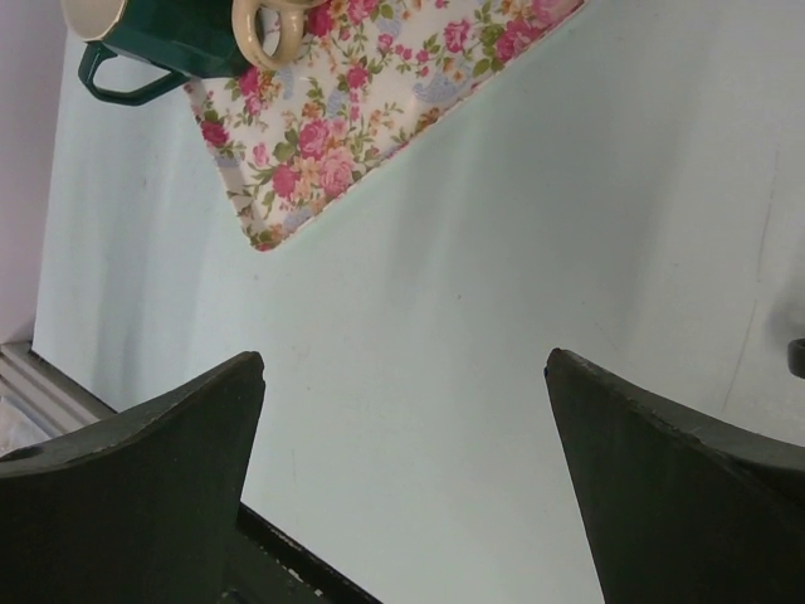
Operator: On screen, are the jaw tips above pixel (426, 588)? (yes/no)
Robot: Yes
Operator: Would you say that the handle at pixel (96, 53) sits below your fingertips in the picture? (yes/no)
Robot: No
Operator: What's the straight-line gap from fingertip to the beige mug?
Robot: 30.2 cm
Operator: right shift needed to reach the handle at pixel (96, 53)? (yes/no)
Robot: No
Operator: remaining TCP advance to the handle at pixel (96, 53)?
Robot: 25.5 cm
